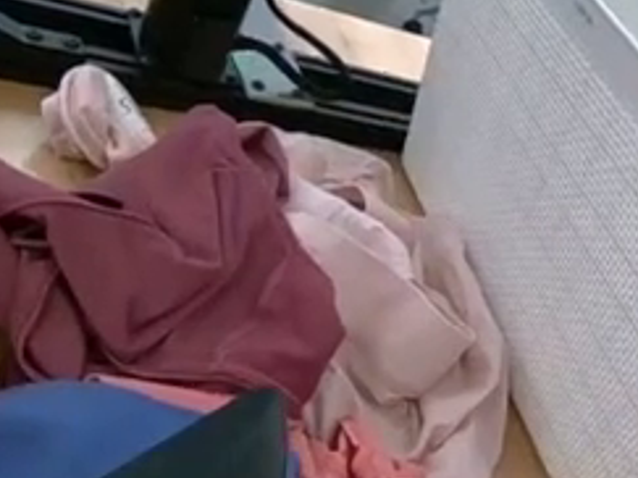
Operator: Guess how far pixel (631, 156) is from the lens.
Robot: 36.8 centimetres.
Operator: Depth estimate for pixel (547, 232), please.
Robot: 43.6 centimetres.
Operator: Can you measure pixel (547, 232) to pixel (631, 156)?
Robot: 7.8 centimetres.
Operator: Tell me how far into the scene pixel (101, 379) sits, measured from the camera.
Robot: 34.9 centimetres.
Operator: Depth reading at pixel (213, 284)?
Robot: 36.9 centimetres.
